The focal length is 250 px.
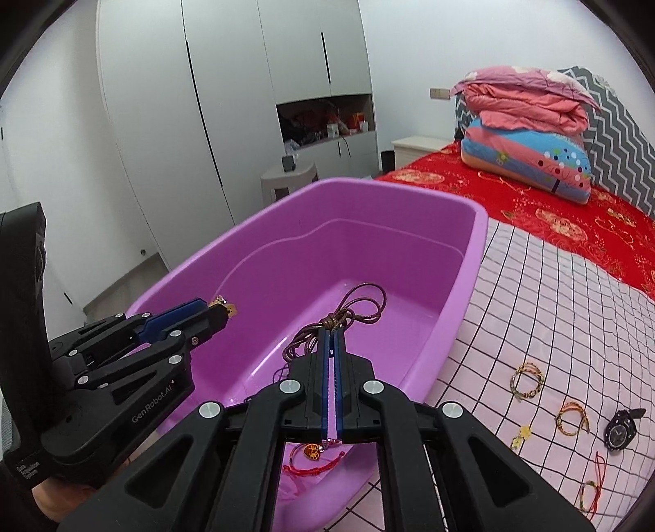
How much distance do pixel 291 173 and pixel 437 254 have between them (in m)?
1.153

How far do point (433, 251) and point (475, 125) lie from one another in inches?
35.33

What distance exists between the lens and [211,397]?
28.0 centimetres

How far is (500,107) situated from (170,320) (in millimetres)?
1194

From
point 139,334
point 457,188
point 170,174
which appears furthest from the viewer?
point 170,174

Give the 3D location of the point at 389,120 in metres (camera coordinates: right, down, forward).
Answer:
(0.550, -1.441, 1.911)

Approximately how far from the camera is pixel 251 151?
140.0 centimetres

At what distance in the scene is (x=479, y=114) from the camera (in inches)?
30.04

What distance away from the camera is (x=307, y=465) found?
0.230 meters

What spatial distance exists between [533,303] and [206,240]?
163.5 centimetres

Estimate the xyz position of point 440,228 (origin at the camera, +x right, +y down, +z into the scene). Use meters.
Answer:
(0.143, -0.066, 0.296)

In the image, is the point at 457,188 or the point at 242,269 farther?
the point at 457,188

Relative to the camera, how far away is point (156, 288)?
0.213m

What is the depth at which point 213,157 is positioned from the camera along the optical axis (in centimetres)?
125.2

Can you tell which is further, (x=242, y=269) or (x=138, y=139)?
(x=138, y=139)

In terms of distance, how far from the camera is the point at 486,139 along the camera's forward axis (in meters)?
0.761

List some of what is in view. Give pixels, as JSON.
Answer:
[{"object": "small yellow charm", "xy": [522, 434]}, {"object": "black watch", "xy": [622, 426]}, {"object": "red cord", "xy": [594, 487]}]

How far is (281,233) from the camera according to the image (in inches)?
13.07
